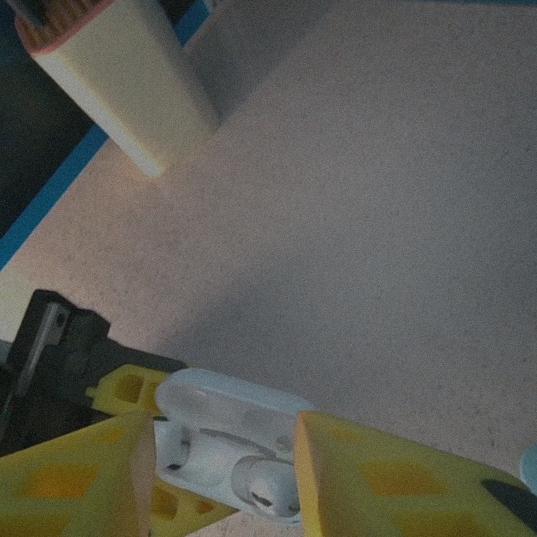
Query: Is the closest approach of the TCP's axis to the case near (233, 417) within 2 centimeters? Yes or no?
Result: no
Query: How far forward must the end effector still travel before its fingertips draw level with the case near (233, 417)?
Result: The case near (233, 417) is 4.2 centimeters ahead.
